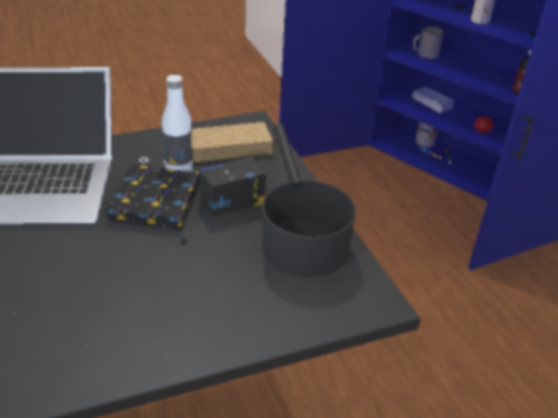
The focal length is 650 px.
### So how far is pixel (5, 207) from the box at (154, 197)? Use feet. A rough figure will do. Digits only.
1

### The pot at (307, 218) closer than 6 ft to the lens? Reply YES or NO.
YES

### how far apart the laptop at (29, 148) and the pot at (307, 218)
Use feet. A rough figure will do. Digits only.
2

